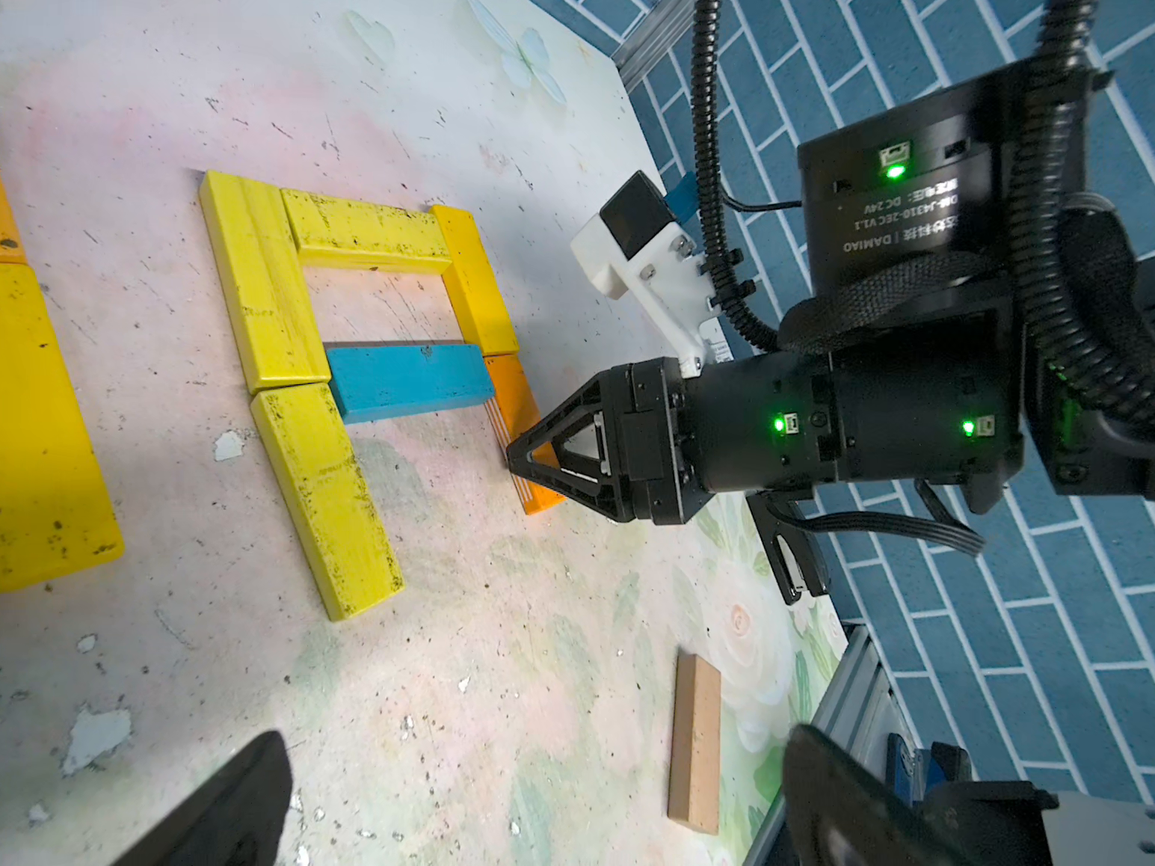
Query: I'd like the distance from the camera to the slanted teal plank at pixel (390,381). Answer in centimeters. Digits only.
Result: 23.8
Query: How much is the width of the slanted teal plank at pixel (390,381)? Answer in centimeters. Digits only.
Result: 3.2
